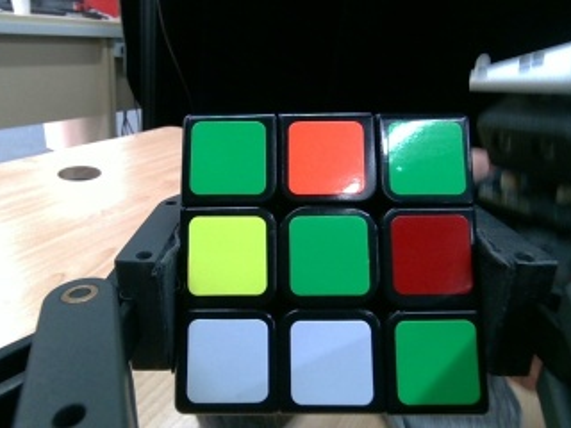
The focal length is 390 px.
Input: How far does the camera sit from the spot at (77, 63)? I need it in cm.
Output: The camera is 162 cm from the spot at (77, 63).
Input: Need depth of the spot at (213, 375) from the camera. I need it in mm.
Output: Close to 80 mm.
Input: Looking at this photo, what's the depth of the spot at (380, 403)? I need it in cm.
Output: 8 cm, roughly.
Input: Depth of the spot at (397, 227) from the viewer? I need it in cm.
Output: That's 8 cm.
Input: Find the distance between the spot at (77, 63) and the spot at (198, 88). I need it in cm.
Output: Around 61 cm.
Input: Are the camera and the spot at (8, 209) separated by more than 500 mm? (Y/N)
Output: N
